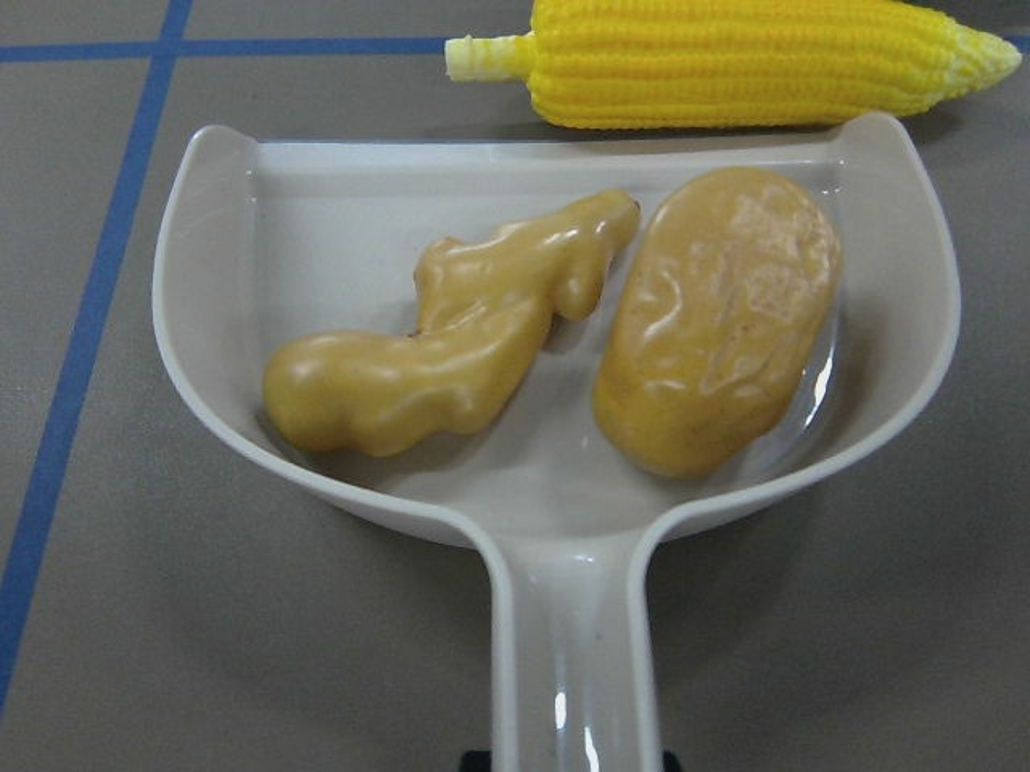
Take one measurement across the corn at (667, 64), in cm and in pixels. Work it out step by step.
Real span ≈ 20.9 cm
Opposite edges: (448, 64), (1017, 64)
Apparent span = 1017 − 448 = 569 px
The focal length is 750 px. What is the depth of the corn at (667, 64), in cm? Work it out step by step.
Distance from the camera = focal length × real span / apparent span = 750 × 20.9 / 569 = 27.5 cm
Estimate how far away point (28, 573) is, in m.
0.214
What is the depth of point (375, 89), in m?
0.302
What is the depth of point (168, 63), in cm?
30.9
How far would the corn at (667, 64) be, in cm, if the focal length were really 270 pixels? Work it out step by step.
Distance from the camera = focal length × real span / apparent span = 270 × 20.9 / 569 = 9.9 cm
